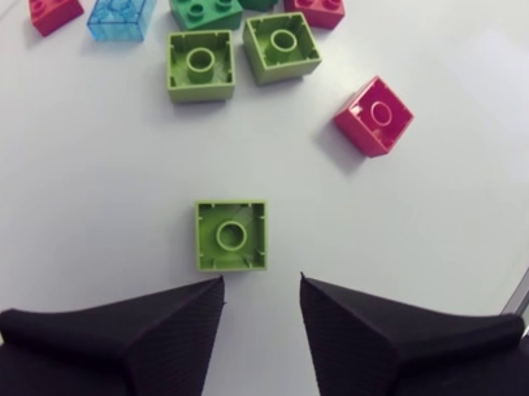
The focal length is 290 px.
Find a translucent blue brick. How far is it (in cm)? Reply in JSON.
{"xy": [121, 14], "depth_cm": 12.0}
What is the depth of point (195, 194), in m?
0.15
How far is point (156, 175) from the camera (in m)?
0.14
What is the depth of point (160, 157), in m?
0.14
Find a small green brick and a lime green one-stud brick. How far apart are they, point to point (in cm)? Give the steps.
Small green brick: at (230, 221), depth ~ 13.9 cm
Lime green one-stud brick: at (199, 51), depth ~ 12.6 cm
Offset in the image plane ~ 8.3 cm
Depth offset = 13.9 - 12.6 = 1.3 cm
Total distance = sqrt(offset in the image plane**2 + depth offset**2) = sqrt(8.3**2 + 1.3**2) = 8.4 cm
